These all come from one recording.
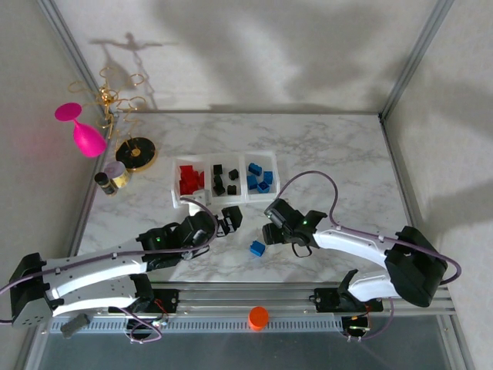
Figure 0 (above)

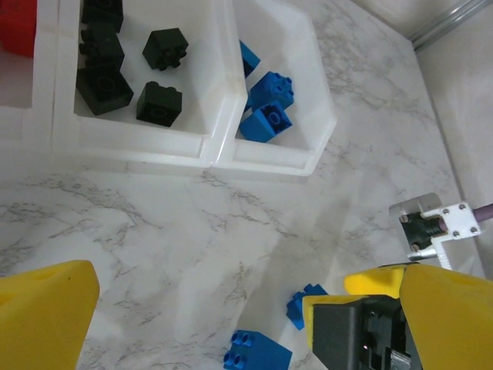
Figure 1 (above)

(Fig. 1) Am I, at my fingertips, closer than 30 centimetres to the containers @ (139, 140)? Yes
